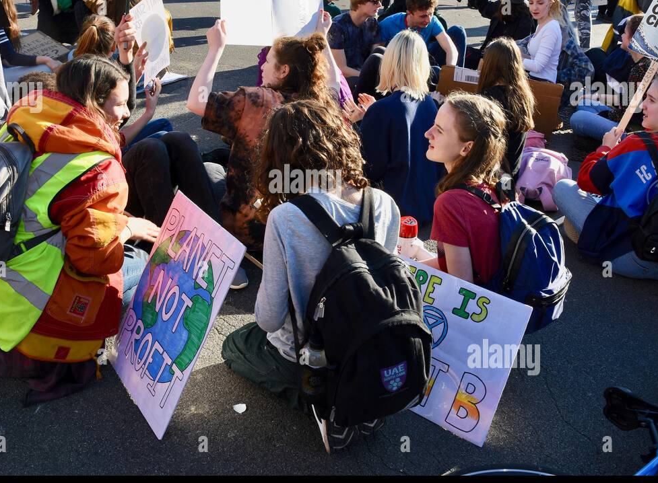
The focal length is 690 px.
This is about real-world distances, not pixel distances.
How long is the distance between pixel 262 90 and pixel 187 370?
160 cm

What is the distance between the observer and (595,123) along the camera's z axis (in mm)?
5961

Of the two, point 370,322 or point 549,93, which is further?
point 549,93

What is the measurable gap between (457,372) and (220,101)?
1772 mm

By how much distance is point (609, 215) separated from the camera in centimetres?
415

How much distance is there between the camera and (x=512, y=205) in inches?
119

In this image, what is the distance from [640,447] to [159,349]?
204 centimetres

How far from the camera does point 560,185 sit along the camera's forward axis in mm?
4670

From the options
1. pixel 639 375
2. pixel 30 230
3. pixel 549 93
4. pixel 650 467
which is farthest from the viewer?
pixel 549 93

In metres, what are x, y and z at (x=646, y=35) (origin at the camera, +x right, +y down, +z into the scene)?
(2.26, -1.47, 4.94)

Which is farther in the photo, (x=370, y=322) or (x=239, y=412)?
(x=239, y=412)

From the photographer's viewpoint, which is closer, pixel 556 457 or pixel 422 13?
pixel 556 457

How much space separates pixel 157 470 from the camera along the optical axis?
2613mm

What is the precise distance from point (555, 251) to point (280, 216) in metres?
1.29

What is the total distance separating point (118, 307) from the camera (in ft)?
9.85

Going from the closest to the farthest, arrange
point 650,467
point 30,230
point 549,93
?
point 650,467 < point 30,230 < point 549,93

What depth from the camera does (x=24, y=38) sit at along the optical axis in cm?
588

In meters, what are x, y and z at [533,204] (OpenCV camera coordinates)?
(1.49, -0.27, 5.07)

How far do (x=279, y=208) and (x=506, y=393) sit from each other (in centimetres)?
149

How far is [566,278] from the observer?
10.1 feet

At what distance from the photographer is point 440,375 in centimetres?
302

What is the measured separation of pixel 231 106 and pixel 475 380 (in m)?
1.79

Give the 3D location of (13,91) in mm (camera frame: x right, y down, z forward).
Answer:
(-2536, -1205, 5422)
